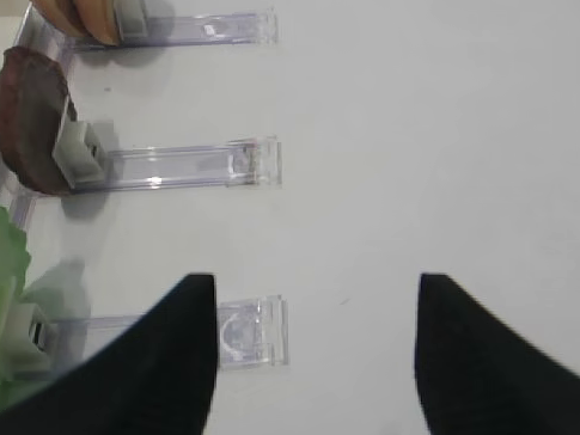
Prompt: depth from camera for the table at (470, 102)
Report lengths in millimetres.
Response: 439 millimetres or so.

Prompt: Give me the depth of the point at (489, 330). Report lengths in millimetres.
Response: The point at (489, 330) sits about 93 millimetres away.

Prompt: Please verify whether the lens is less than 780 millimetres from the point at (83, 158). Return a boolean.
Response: True

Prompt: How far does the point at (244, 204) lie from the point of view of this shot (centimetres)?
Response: It's 39.0 centimetres away.

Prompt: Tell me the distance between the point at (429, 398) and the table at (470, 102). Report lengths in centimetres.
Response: Somewhere around 36.7 centimetres.

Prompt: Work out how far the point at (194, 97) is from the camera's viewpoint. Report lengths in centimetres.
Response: The camera is 45.0 centimetres from the point at (194, 97).

